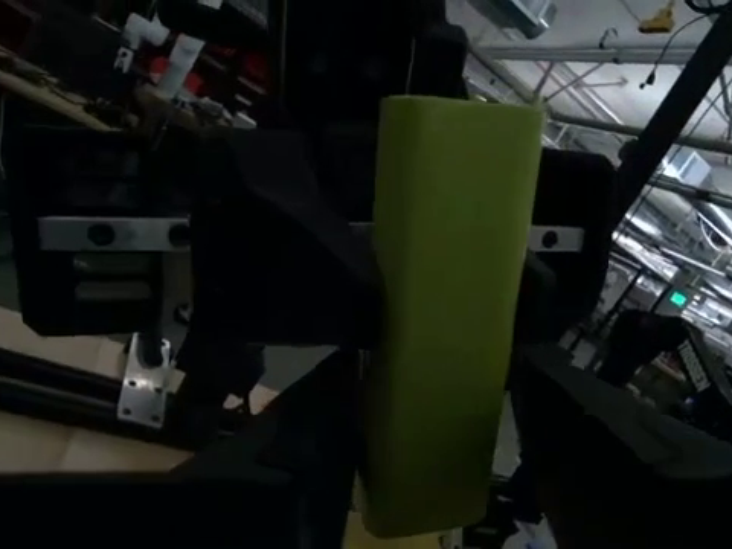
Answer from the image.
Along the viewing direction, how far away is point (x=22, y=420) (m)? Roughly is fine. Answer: approximately 0.50m
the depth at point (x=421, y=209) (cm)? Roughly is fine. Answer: approximately 7cm
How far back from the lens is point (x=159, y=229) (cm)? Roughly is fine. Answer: approximately 15cm
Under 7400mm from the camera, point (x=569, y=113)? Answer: yes
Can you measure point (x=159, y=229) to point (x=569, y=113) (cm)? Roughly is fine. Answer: approximately 506cm
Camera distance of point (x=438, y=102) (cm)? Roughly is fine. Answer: approximately 7cm
